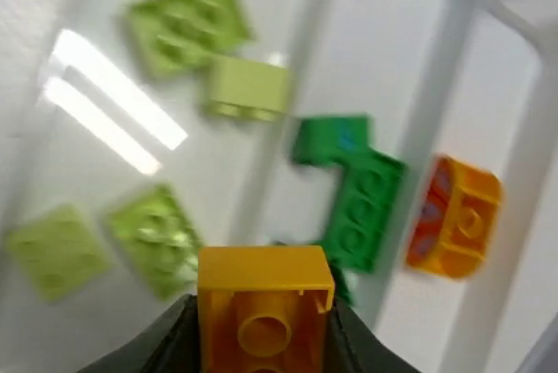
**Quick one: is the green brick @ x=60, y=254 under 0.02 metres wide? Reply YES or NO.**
NO.

